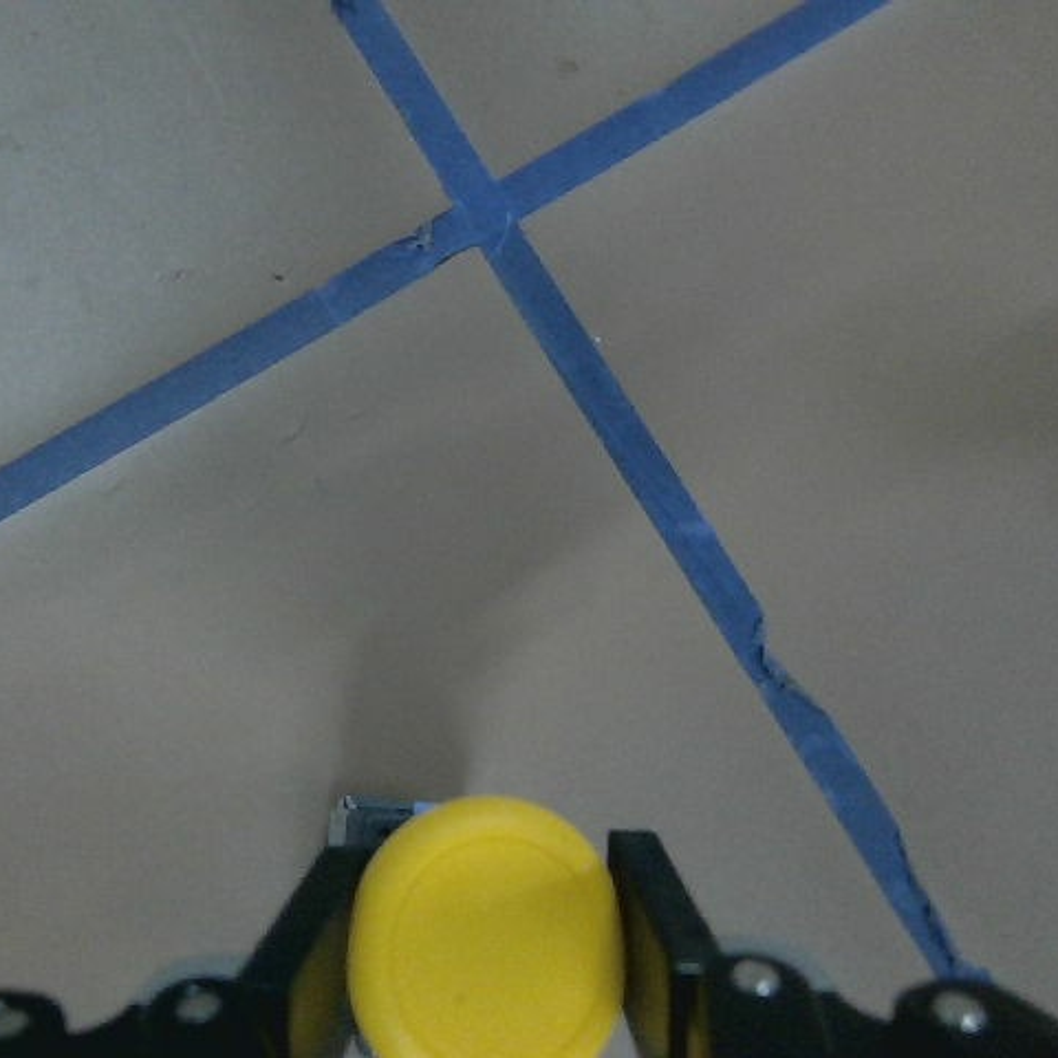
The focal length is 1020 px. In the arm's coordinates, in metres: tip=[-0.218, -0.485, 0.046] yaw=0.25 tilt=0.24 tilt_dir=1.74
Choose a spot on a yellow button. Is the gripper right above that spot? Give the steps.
Yellow button: at (483, 931)
Spot straight below the gripper: (480, 905)
Error right in the image ~ -0.002 m
Error up in the image ~ 0.001 m
Image right, in the arm's axes = (cos(yaw), sin(yaw)) = (cos(0.25), sin(0.25)) = (0.969, 0.247)
Image up, in the arm's axes = (-sin(yaw), cos(yaw)) = (-0.247, 0.969)
Move = error right * image right + error up * image up = -0.002 * (0.969, 0.247) + 0.001 * (-0.247, 0.969) = (-0.002, 0.000) m
Goal = tip + move = (-0.218, -0.485) + (-0.002, 0.000) = (-0.220, -0.485) m
Distance to move = sqrt((-0.002)**2 + 0.000**2) = 0.002 m
Lined up (within 0.02 m)? 0.002 < 0.02, so yes
